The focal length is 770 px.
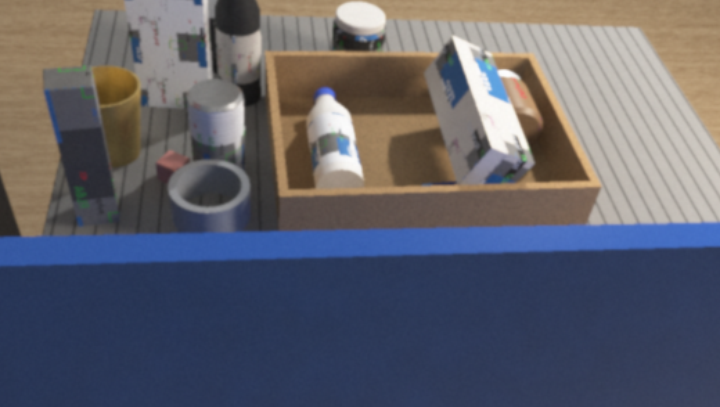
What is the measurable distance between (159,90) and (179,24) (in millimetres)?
111

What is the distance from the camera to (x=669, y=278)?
0.46 metres

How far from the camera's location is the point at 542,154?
3.615ft

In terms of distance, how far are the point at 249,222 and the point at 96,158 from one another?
193 millimetres

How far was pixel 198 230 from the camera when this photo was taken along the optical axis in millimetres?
917

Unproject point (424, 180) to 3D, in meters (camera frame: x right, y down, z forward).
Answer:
(0.088, -0.031, 1.038)

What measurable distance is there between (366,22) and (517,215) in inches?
14.97

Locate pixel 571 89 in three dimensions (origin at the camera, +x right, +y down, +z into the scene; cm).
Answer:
(34.3, -18.5, 123.7)

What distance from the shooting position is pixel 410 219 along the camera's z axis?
3.090ft

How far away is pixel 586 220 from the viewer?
989mm

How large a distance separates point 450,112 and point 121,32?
1.843 feet

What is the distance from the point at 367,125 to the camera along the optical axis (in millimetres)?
1116

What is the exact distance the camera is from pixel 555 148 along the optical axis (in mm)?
1060

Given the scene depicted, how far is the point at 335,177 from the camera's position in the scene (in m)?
0.96

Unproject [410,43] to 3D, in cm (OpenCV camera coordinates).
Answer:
(8.5, -26.6, 129.2)

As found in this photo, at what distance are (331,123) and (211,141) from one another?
15.9 cm

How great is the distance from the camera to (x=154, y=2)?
3.274 feet
